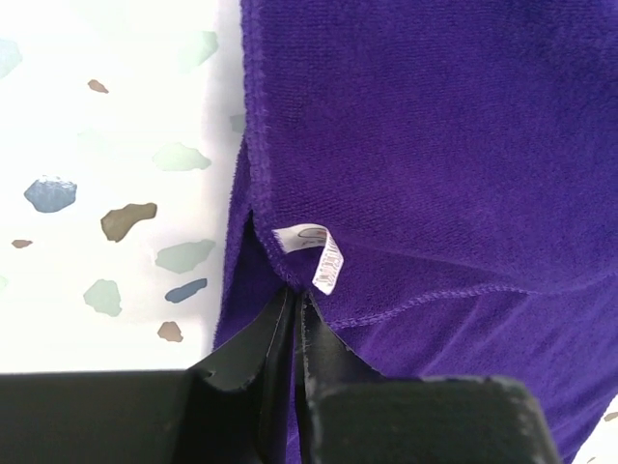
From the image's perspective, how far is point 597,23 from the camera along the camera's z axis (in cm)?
13.7

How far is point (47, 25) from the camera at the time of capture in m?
0.097

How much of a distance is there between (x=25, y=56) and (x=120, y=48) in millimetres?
23

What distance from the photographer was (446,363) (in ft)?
0.636

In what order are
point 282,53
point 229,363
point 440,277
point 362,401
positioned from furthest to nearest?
point 440,277 → point 282,53 → point 229,363 → point 362,401

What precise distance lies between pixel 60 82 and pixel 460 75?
4.88 inches

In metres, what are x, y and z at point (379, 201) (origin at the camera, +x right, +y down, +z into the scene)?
(0.022, -0.012, 0.132)

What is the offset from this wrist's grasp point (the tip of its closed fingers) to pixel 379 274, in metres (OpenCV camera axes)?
(0.034, -0.009, 0.002)

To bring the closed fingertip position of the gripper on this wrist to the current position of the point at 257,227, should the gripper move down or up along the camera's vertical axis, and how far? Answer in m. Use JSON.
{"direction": "up", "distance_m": 0.027}

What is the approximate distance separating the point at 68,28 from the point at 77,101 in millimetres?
18

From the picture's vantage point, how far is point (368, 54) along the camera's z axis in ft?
0.383

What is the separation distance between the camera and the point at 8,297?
123 mm

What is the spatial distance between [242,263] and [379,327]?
0.070 meters

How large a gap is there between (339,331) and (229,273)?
0.057m

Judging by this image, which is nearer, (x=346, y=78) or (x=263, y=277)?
(x=346, y=78)

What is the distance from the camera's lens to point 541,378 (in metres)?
0.230

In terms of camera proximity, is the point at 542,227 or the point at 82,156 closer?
the point at 82,156

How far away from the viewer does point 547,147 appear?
152mm

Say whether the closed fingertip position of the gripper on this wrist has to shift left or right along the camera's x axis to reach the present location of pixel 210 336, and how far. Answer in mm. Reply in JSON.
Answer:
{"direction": "left", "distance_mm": 34}

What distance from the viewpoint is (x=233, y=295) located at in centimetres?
13.9

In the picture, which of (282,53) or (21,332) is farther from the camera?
(21,332)

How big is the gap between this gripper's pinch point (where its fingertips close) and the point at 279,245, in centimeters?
3.0

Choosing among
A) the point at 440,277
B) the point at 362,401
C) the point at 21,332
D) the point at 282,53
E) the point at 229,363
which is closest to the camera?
the point at 362,401

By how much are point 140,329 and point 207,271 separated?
0.035 m

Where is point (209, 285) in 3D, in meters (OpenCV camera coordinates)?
(-0.040, 0.019, 0.142)

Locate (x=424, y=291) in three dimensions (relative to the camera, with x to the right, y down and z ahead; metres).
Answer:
(0.046, 0.024, 0.160)

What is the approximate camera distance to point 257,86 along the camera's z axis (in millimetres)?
109
